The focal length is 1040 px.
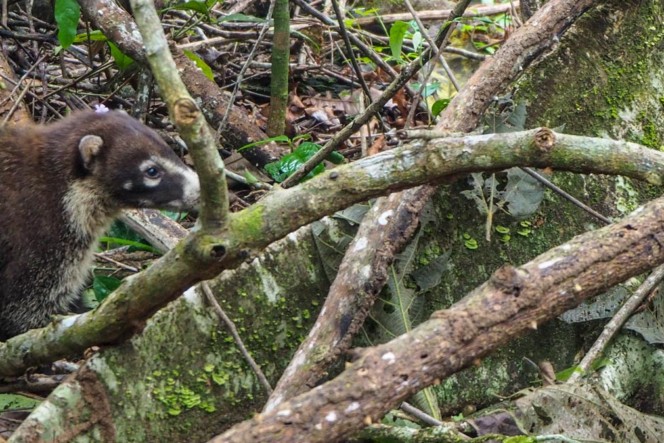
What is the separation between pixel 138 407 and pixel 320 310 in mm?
542

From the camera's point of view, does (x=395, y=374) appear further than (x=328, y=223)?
No

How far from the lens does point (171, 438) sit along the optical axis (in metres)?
2.82

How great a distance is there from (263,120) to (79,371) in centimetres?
226

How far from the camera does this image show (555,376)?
2.93 m

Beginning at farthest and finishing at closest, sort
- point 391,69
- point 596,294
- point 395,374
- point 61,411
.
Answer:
point 391,69, point 61,411, point 596,294, point 395,374

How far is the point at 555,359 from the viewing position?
10.4 feet

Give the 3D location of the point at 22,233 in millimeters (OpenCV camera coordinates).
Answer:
(-1153, 45, 3853)

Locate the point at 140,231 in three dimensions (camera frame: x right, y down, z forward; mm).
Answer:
(-760, 37, 4106)

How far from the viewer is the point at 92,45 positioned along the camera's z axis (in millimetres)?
4310

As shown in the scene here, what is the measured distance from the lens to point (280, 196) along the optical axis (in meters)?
2.14

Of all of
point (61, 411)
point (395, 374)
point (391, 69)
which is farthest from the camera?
point (391, 69)

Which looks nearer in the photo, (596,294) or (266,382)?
(596,294)

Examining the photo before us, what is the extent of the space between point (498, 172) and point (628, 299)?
512mm

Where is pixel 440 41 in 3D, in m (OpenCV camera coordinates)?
(0.38, -0.63, 3.62)

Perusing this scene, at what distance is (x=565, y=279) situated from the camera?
2119mm

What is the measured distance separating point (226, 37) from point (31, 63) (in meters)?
0.95

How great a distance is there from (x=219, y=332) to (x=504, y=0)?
4.36 m

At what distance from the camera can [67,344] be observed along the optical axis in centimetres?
264

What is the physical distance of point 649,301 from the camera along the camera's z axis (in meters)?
3.03

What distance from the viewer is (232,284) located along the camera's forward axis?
296 cm

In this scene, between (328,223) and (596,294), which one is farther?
(328,223)

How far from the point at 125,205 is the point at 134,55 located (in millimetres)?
796
